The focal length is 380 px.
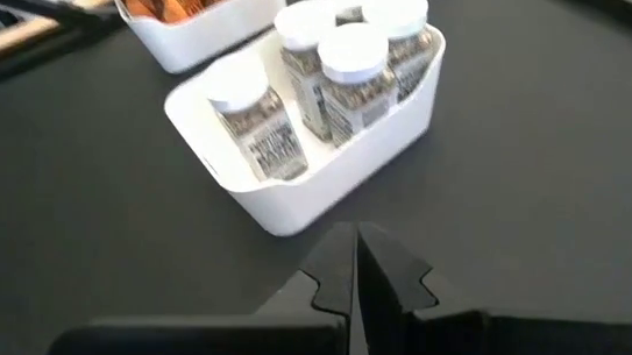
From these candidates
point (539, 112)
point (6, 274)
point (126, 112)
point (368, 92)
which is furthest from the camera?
point (126, 112)

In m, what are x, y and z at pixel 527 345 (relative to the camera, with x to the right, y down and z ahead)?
(0.019, 0.015, 0.034)

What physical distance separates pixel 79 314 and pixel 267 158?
7.71 inches

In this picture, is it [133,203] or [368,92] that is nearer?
[368,92]

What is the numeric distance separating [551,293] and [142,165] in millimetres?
365

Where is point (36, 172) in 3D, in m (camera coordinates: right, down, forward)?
(-0.309, -0.005, 0.411)

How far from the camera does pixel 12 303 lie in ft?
1.043

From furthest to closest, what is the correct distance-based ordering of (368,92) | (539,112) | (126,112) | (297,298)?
1. (126,112)
2. (539,112)
3. (368,92)
4. (297,298)

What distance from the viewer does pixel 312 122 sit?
31.7cm

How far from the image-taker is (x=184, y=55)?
45.0 centimetres

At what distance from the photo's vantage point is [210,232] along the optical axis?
12.36 inches

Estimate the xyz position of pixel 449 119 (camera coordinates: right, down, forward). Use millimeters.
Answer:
(117, -51, 327)

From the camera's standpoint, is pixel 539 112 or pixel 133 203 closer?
pixel 539 112

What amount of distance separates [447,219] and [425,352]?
9.23 inches

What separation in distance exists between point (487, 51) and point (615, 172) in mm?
163

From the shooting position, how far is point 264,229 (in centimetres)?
28.7

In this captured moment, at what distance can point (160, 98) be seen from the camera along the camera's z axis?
442 millimetres

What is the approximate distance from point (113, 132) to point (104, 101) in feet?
0.220

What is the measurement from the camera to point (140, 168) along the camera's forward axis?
0.380 meters

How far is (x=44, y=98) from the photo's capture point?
1.629 ft

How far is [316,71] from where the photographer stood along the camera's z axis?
0.269 meters

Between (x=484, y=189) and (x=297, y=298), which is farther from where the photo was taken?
(x=484, y=189)

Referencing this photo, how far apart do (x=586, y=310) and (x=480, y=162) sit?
121 millimetres
